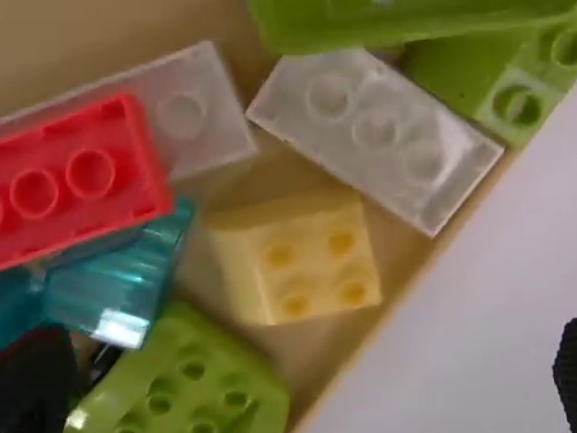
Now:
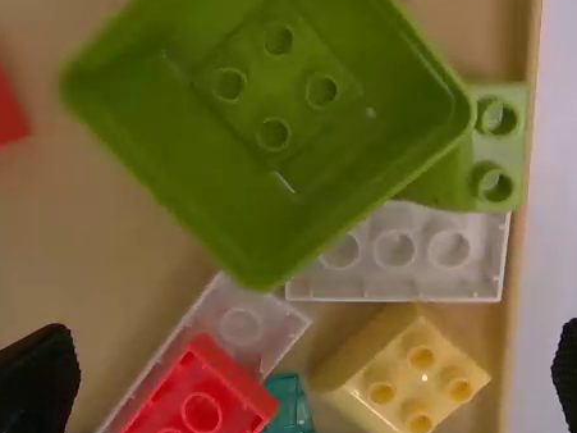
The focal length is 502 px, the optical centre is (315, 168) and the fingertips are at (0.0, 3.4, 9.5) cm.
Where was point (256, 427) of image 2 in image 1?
[143, 214]
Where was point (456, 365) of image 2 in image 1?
[363, 268]
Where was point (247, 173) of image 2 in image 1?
out of view
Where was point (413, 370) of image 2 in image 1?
[323, 251]
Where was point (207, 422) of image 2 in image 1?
[92, 184]
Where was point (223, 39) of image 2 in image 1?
out of view
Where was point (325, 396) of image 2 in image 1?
[216, 235]
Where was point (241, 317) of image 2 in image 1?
[188, 104]
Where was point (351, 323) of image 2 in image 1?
[282, 186]
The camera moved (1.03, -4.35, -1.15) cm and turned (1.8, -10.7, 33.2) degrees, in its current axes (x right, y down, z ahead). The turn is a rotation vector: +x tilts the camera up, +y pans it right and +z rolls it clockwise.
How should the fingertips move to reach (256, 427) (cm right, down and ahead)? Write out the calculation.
Same point in image 1: (143, 214)
Lens distortion: small
Corrected for the turn = (143, 214) rotated by (-1.8, 10.7, -33.2) degrees = (292, 285)
Shift in y = 285 - 427 = -142 px
Pixels from centre = 285 - 168 = 117 px
Depth = (focal length * move down - pixels from centre * move ahead) / shift = (502 * (-4.35) - 117 * (-1.15)) / (-142) = (-2183.7 - (-134.55)) / (-142) = -2049.15 / (-142) = 14.4 cm
Right of the camera = (x - centre x) * depth / focal length = (256 - 315) * 14.4 / 502 = -1.7 cm
Down from the camera = (y - centre y) * depth / focal length = (427 - 168) * 14.4 / 502 = 7.4 cm
Offset = (right, down, depth) - fingertips = (-1.7, 7.4, 14.4) - (0.0, 3.4, 9.5) = (-1.7, 4.0, 4.9) cm
Would closing now pinch that exact spot? no
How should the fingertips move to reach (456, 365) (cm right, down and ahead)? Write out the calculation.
Same point in image 1: (363, 268)
Lens distortion: small
Corrected for the turn = (363, 268) rotated by (-1.8, 10.7, -33.2) degrees = (511, 216)
Shift in y = 216 - 365 = -149 px
Pixels from centre = 216 - 168 = 48 px
Depth = (focal length * move down - pixels from centre * move ahead) / shift = (502 * (-4.35) - 48 * (-1.15)) / (-149) = (-2183.7 - (-55.2)) / (-149) = -2128.5 / (-149) = 14.3 cm
Right of the camera = (x - centre x) * depth / focal length = (456 - 315) * 14.3 / 502 = 4.0 cm
Down from the camera = (y - centre y) * depth / focal length = (365 - 168) * 14.3 / 502 = 5.6 cm
Offset = (right, down, depth) - fingertips = (4.0, 5.6, 14.3) - (0.0, 3.4, 9.5) = (4.0, 2.2, 4.8) cm
Would closing now pinch that exact spot? no
